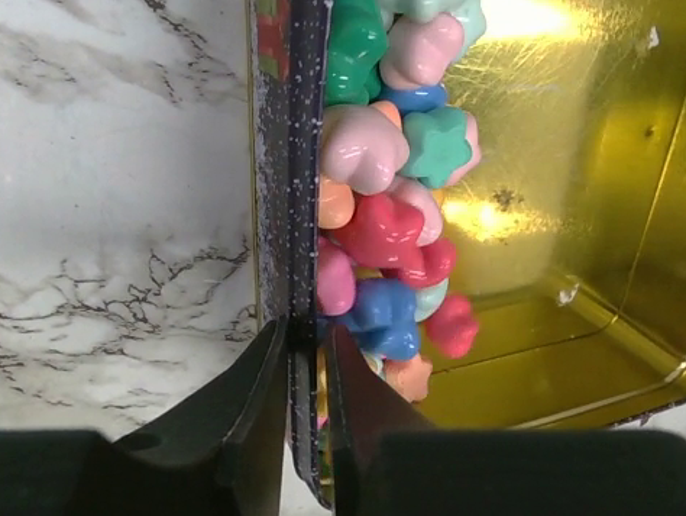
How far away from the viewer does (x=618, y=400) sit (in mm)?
215

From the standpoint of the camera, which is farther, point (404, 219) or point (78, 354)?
point (78, 354)

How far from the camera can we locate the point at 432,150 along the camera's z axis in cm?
15.4

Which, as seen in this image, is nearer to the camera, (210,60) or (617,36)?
(210,60)

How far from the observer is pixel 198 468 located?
0.042 metres

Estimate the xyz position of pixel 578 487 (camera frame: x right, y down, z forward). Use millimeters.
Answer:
(13, 13, 32)

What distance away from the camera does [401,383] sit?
0.179 metres

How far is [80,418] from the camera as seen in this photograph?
18.6 cm

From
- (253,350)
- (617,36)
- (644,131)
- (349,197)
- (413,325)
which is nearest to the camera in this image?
(253,350)

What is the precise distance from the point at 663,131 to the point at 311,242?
166 millimetres

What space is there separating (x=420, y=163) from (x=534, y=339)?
0.371 feet

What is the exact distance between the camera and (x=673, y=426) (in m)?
0.345

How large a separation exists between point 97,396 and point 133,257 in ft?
0.169

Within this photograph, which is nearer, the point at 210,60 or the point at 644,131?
the point at 210,60

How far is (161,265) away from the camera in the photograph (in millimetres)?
173

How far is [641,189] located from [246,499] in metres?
0.214

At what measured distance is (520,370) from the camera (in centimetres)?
22.0

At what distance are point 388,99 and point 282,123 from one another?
0.156ft

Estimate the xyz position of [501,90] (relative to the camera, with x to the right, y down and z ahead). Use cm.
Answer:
(5.2, -5.5, 18.8)

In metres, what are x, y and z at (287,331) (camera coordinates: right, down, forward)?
(-0.013, 0.017, 0.133)

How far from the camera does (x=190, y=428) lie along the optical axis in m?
0.078

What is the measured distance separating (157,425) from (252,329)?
0.116 metres

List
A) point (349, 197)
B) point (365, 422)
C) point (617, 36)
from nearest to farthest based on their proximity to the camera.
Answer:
1. point (365, 422)
2. point (349, 197)
3. point (617, 36)
